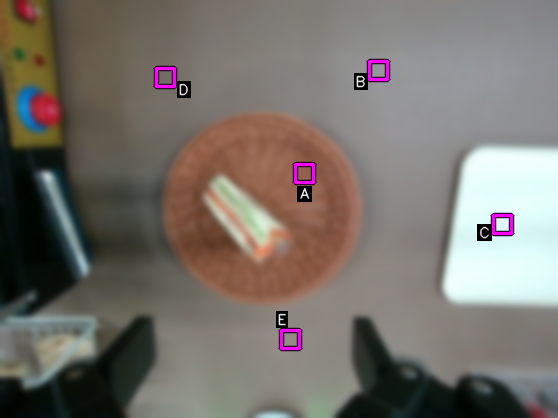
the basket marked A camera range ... 52 cm
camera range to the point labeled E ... 62 cm
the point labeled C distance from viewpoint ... 55 cm
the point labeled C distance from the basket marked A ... 34 cm
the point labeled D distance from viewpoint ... 51 cm
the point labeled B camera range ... 50 cm
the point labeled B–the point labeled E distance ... 48 cm
